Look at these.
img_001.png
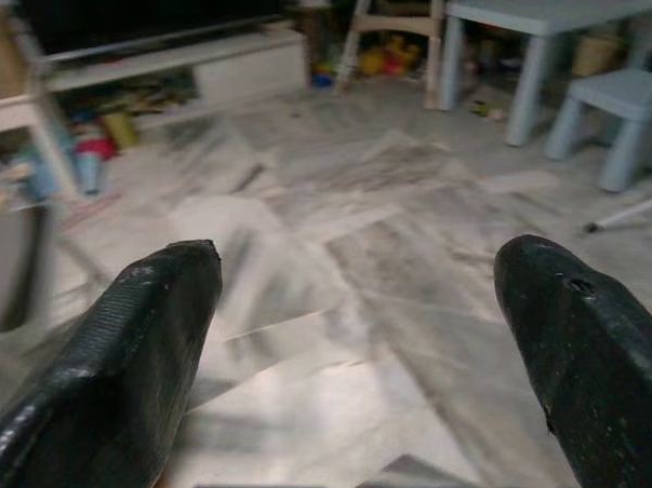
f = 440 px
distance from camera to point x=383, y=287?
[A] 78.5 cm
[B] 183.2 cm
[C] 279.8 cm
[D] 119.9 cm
[D]
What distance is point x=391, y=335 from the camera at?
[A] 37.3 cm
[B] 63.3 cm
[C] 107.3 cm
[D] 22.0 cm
[C]
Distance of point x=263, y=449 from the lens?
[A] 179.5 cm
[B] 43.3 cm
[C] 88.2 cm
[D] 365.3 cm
[C]
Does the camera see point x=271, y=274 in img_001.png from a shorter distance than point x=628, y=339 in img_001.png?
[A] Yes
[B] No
[B]
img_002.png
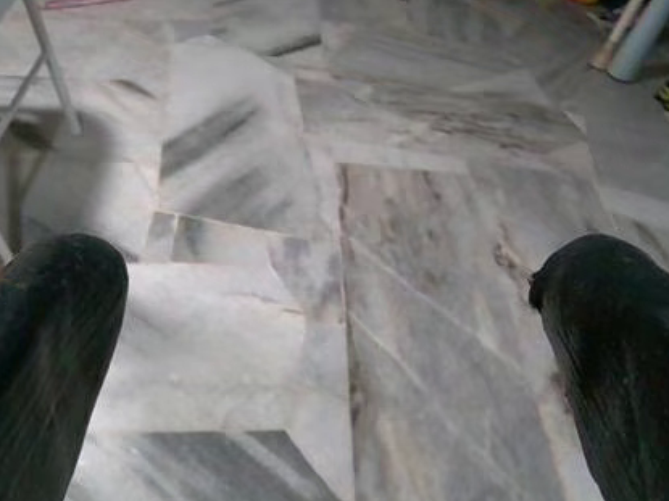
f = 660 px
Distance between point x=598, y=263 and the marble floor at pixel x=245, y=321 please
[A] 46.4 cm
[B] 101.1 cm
[B]
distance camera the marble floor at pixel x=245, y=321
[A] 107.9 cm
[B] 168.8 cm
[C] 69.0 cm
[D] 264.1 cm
[A]
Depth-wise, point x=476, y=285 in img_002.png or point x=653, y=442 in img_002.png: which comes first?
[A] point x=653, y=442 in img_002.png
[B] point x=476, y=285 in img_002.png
[A]
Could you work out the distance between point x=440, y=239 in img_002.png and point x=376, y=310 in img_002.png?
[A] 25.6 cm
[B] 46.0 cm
[A]
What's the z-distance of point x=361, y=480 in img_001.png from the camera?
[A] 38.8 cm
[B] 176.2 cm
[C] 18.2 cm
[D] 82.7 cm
[D]
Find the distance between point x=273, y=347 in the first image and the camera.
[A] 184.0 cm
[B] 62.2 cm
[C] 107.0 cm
[C]
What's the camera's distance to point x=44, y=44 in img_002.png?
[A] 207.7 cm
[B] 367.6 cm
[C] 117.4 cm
[C]
